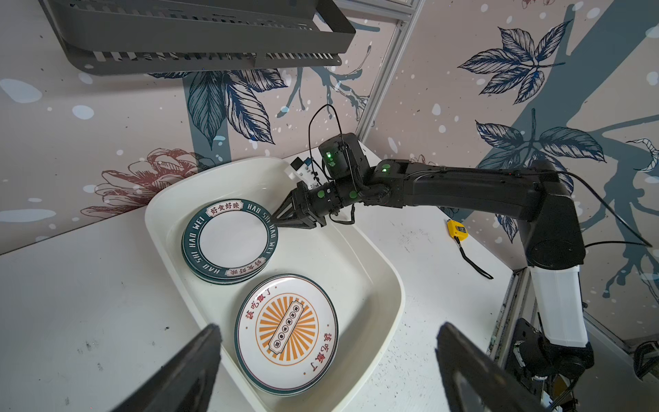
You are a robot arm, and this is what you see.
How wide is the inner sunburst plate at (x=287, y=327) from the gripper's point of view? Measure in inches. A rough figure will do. 7 inches
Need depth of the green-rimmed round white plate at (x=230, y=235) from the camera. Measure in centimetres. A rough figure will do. 50 centimetres
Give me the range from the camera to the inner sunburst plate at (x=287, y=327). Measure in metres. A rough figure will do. 0.42 metres
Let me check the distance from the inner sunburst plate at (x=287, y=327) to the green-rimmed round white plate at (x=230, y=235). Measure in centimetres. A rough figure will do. 21 centimetres
